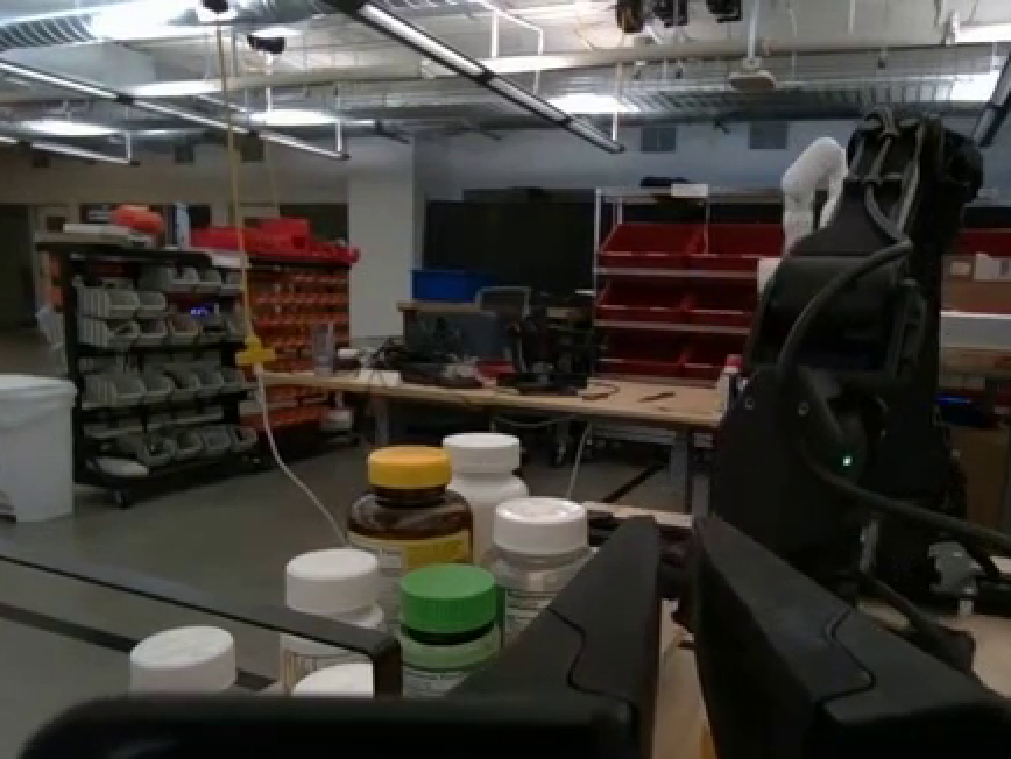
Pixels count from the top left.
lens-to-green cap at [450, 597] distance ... 13.4 inches
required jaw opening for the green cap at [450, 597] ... 1.7 inches
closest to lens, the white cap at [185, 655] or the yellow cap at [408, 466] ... the white cap
